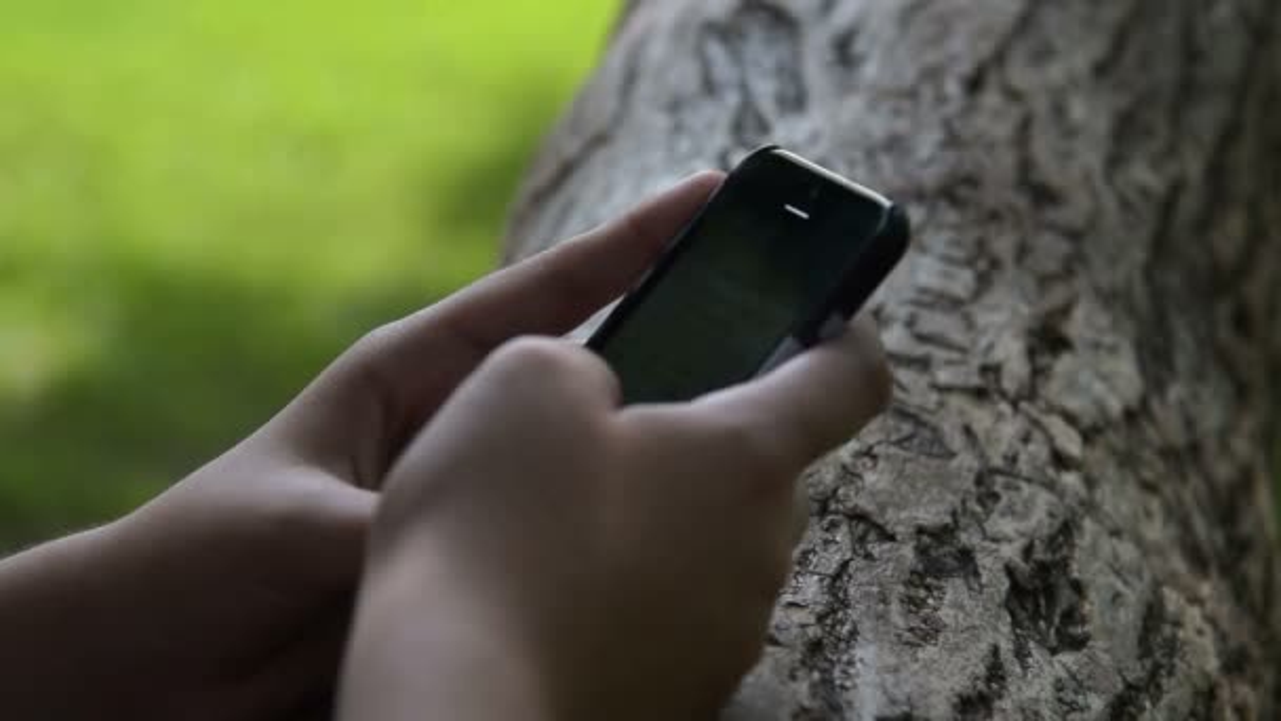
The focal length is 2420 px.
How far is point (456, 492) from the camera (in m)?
0.678
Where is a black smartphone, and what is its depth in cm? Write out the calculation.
Location: (753, 281)
Opposite edges: (618, 374), (875, 192)
Apparent span = √((875 - 618)² + (374 - 192)²) = 315 px
Real span ≈ 10.0 cm
Depth = focal length · real span / apparent span = 2420 · 10.0 / 315 = 76.8 cm
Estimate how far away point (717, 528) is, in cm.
68.7
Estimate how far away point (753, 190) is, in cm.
78.0
